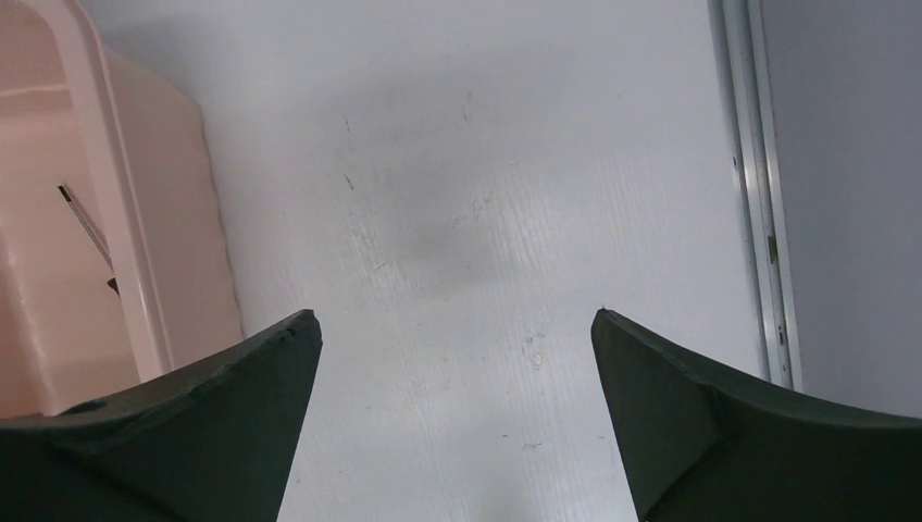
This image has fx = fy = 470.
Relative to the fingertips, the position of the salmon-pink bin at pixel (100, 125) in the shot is higher.
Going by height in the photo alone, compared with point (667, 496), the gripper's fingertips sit higher.
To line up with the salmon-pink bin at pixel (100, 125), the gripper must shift left.
